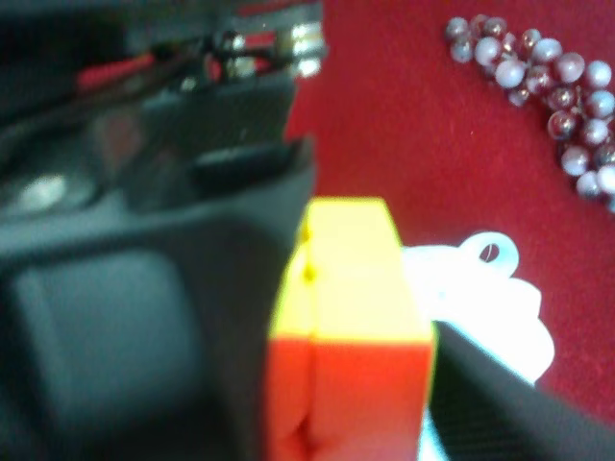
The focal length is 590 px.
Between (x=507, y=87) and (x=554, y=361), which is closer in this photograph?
(x=554, y=361)

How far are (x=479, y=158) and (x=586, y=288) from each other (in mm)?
105

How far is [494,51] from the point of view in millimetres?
411

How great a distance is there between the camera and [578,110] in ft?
1.28

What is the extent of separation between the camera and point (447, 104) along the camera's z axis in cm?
40.5

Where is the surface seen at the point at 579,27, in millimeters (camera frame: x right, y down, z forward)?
(191, -154, 426)

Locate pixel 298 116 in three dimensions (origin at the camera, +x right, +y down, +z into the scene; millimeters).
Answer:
(-10, -85, 397)

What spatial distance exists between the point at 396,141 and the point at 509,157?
0.08 m

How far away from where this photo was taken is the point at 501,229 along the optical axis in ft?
1.24

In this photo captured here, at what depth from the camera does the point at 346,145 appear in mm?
392

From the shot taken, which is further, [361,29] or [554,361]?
[361,29]

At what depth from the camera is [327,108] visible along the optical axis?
400mm

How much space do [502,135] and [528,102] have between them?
1.31 inches

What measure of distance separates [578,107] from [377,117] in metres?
0.13

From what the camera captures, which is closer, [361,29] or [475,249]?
[475,249]

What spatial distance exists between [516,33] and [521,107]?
0.189ft

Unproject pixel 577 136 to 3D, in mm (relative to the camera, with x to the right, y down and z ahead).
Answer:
(173, -70, 390)

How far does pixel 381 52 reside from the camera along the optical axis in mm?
415

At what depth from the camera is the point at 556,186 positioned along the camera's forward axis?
388 millimetres

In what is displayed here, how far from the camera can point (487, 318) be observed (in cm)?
25.1

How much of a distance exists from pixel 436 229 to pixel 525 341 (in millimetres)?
133
